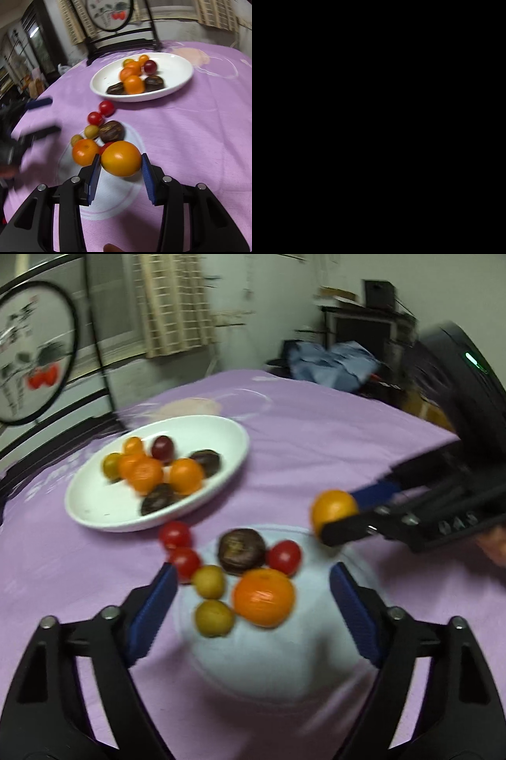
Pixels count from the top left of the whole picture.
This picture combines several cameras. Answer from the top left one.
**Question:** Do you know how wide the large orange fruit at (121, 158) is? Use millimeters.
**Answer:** 39mm

